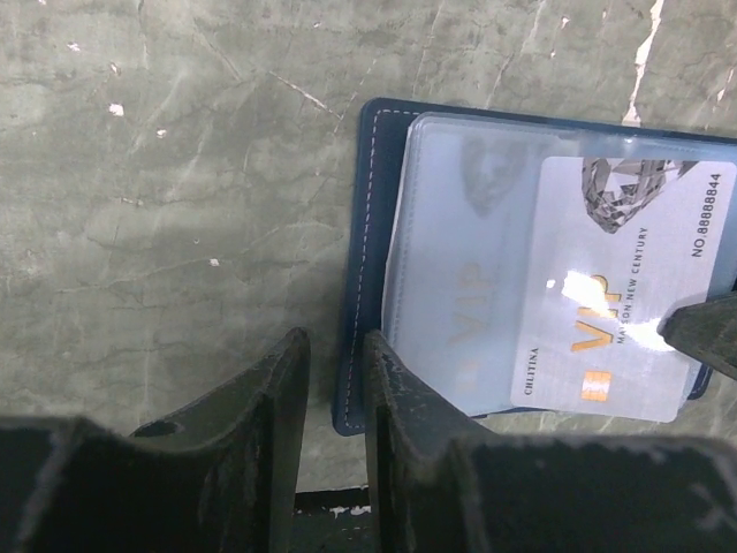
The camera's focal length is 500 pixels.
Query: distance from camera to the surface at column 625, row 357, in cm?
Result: 17.2 centimeters
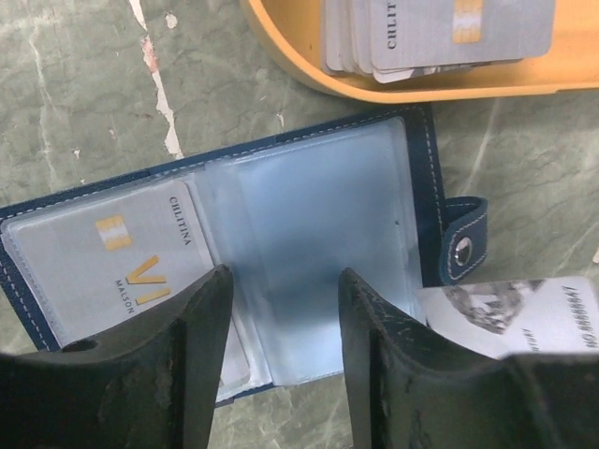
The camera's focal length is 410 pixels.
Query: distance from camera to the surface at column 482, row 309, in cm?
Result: 12.6 centimeters
